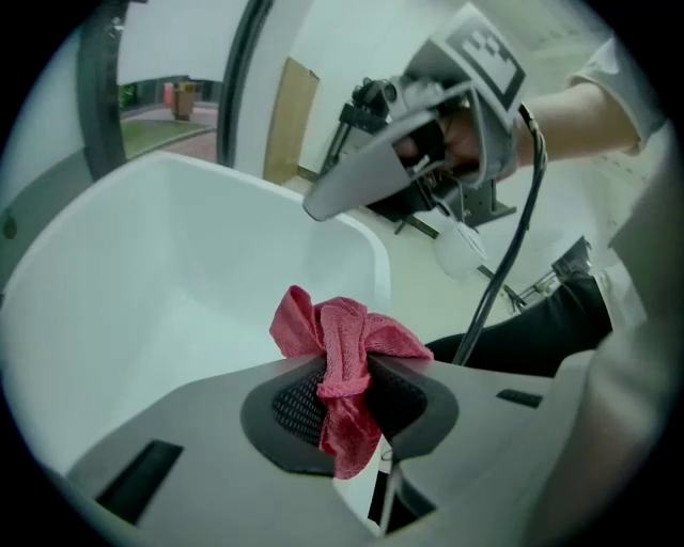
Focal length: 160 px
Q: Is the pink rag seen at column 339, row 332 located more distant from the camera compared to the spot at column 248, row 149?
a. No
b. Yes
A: a
